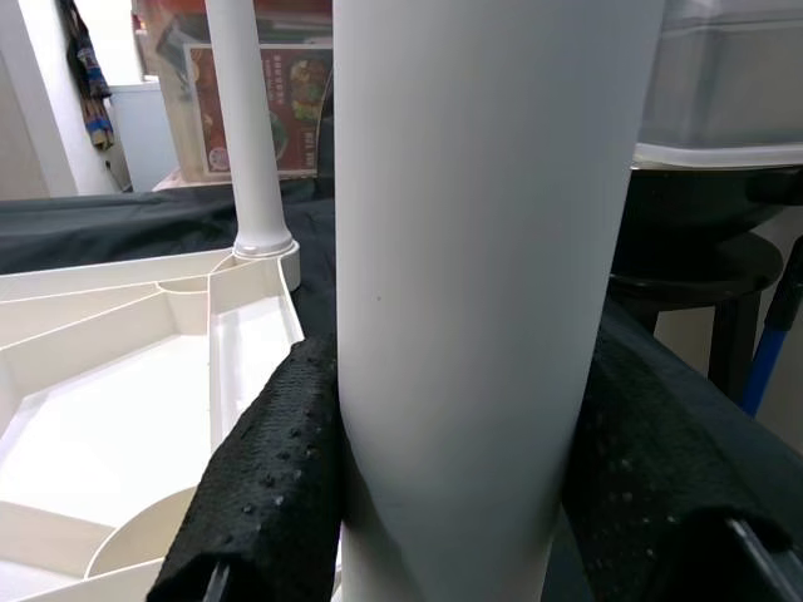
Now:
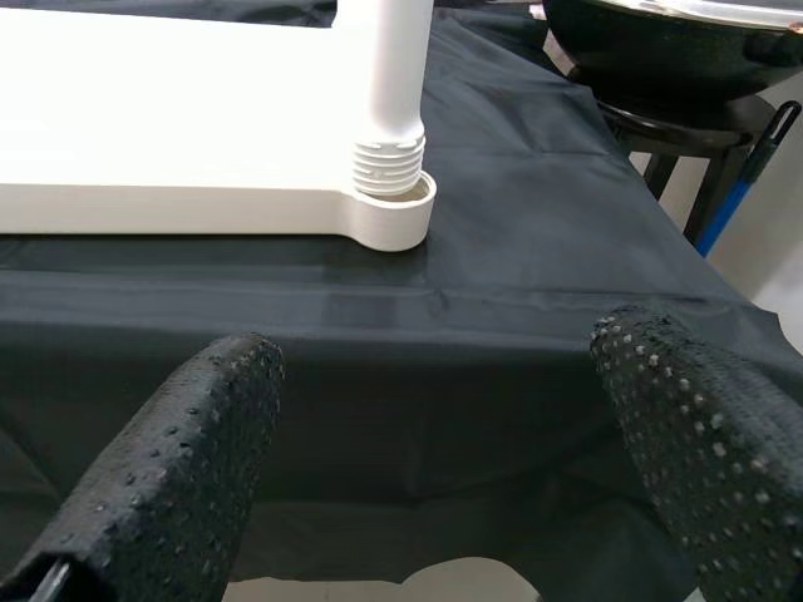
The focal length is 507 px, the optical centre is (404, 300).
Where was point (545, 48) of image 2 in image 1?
hidden
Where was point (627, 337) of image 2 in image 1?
on the gripper
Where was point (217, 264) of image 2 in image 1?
out of view
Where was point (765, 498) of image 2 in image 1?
on the gripper
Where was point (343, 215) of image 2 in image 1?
out of view
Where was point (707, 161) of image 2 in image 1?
[711, 310]
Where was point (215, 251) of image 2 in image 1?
out of view
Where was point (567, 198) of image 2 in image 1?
hidden
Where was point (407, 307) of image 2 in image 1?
out of view
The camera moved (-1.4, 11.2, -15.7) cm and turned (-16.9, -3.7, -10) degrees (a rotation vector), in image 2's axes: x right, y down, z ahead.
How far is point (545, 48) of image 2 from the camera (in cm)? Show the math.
Same point in image 1: hidden, so can't triangulate
Estimated depth ≈ 74.7 cm
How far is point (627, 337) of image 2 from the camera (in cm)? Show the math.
Same point in image 1: it moves with the camera, so can't triangulate
Estimated depth ≈ 8.9 cm
